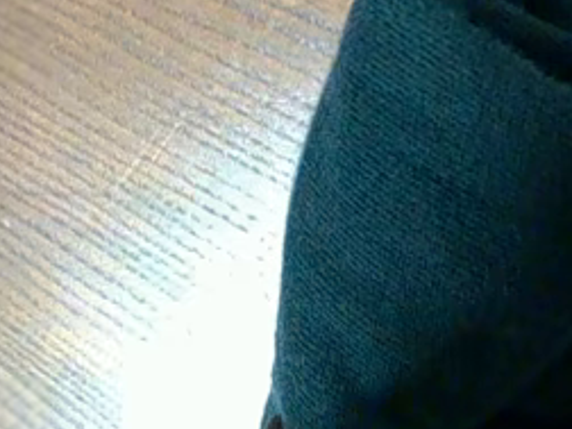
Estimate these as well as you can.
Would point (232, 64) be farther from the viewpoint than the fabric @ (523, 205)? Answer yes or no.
Yes.
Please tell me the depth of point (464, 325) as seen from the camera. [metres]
0.084 m.
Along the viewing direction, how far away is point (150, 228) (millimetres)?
180 mm.
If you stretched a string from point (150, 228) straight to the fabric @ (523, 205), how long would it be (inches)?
4.5 in.
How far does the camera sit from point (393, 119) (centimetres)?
8.4 cm.
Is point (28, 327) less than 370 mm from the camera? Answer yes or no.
Yes.
